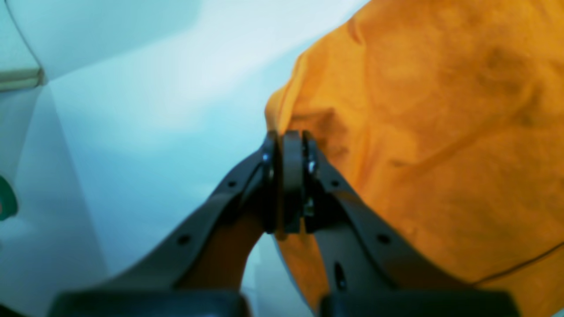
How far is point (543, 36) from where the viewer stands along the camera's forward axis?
0.136 metres

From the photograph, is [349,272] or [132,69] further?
[132,69]

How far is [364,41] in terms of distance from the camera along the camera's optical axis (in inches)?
5.48

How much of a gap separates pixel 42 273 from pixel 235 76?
1.081 ft

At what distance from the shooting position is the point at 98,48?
0.175 m

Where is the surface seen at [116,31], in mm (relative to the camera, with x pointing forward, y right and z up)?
(169, -121, 93)

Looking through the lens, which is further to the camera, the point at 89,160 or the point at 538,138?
the point at 89,160

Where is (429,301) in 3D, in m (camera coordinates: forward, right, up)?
(0.037, 0.022, -0.022)

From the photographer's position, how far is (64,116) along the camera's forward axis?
19.8cm

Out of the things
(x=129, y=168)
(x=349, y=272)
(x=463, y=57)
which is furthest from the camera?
(x=129, y=168)

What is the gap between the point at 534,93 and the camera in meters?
0.142

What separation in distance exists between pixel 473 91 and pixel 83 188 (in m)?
0.317

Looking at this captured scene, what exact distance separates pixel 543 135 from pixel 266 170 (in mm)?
172

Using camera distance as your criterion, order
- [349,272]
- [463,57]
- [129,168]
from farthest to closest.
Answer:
1. [129,168]
2. [463,57]
3. [349,272]

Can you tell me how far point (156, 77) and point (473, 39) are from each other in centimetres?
21.2

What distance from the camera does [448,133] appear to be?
150mm

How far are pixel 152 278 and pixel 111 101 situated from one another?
0.617 feet

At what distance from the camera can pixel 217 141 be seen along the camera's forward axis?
7.32 inches

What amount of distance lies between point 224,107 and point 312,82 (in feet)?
0.232

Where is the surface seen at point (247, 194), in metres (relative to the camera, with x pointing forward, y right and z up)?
(0.084, -0.014, -0.012)

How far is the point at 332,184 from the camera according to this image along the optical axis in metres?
0.089

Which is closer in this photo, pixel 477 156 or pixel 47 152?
pixel 477 156

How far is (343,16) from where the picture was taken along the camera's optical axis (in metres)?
0.147
